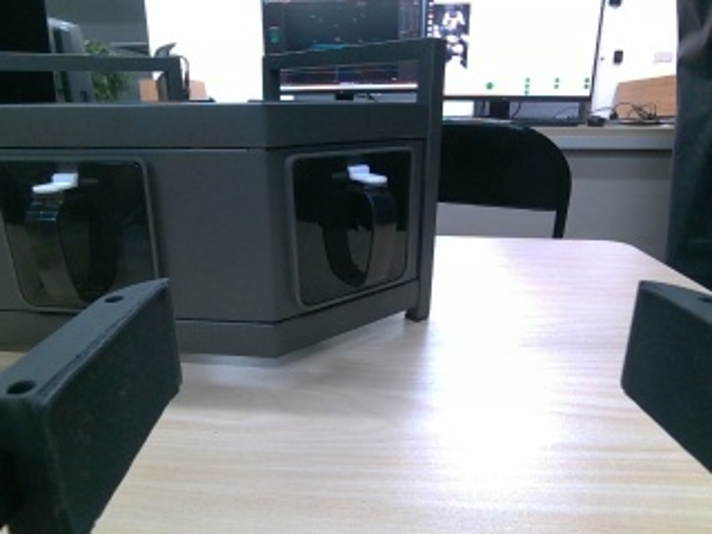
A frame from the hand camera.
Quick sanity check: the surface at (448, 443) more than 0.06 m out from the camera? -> yes
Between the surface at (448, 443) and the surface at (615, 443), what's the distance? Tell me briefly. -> Around 0.056 m, point to point.
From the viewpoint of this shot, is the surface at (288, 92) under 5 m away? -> yes
